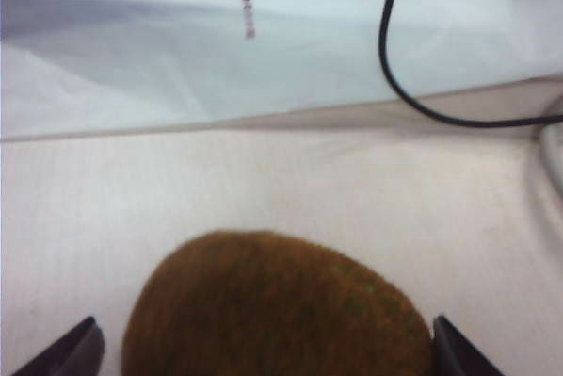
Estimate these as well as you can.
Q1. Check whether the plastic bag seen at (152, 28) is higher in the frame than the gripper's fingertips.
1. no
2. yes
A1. 2. yes

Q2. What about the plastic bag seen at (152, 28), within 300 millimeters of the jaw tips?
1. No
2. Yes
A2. 2. Yes

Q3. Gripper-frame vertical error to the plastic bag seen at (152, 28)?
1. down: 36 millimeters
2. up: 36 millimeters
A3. 2. up: 36 millimeters

